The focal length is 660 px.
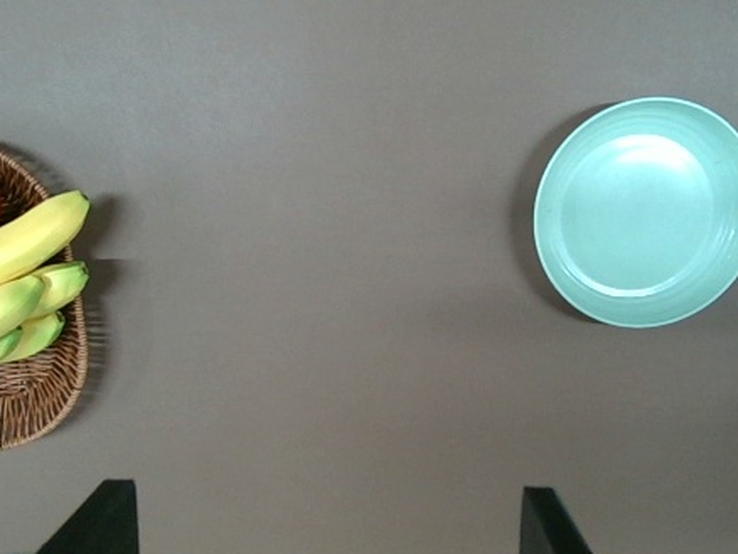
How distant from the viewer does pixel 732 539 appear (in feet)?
2.13

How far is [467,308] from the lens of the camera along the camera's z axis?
1.959ft

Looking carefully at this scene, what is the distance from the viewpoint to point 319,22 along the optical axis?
543 millimetres

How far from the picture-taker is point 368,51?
54.9cm

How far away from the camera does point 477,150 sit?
1.862 feet

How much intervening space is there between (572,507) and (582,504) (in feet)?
0.03

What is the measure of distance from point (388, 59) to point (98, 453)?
17.88 inches

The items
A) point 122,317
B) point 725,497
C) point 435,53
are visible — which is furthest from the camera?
point 725,497

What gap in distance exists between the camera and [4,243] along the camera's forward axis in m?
0.50

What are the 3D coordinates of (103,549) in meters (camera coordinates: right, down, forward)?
(-0.054, 0.055, 0.131)

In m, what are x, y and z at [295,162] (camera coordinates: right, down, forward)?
(-0.064, -0.100, 0.568)

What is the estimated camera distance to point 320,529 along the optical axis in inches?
25.34

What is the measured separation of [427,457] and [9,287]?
393mm

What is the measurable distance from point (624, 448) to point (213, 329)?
408mm

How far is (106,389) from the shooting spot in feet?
2.00

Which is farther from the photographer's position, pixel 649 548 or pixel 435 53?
pixel 649 548

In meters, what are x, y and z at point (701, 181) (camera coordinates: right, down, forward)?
(0.292, -0.085, 0.570)

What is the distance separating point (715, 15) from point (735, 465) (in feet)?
1.38

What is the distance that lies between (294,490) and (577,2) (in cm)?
51.1

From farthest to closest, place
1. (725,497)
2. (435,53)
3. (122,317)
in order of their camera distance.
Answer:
(725,497) → (122,317) → (435,53)

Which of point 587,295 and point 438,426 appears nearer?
point 587,295

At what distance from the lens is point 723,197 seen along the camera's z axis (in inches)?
22.38
